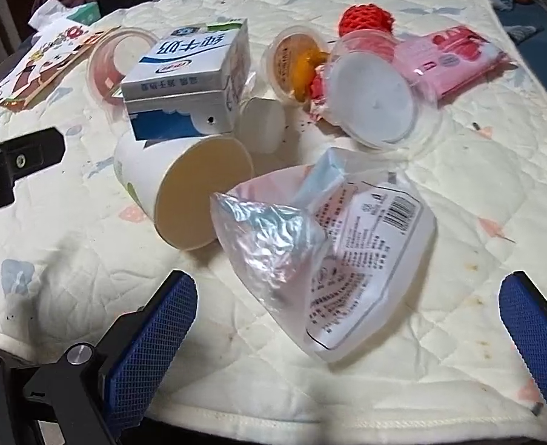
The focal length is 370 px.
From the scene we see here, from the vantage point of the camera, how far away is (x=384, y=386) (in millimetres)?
157

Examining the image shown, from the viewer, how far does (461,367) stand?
153mm

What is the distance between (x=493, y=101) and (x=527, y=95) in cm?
3.9

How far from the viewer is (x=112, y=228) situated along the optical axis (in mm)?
264

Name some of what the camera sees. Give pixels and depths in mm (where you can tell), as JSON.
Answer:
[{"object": "pink packet", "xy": [449, 57], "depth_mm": 278}, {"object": "paper cup", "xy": [188, 190], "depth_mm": 206}, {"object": "plastic bag", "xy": [340, 251]}, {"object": "white lid", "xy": [376, 93], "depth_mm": 256}]

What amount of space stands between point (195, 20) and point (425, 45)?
0.39 m

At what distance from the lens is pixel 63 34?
0.59m

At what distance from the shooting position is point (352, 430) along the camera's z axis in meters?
0.14

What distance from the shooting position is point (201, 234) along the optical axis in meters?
0.22

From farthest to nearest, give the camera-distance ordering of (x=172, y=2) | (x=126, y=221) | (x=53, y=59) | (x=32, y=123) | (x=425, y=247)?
(x=172, y=2) → (x=53, y=59) → (x=32, y=123) → (x=126, y=221) → (x=425, y=247)

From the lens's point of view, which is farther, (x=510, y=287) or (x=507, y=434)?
(x=507, y=434)

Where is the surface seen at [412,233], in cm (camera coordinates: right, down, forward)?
(7.3, 0.7, 18.8)

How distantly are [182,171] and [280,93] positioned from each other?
0.14m

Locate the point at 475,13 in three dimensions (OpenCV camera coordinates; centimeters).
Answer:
(25.6, -27.1, 37.8)

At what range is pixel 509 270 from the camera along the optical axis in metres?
0.18

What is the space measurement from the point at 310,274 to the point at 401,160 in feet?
0.45

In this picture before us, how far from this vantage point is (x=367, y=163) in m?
0.23

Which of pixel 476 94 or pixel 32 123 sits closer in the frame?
pixel 476 94
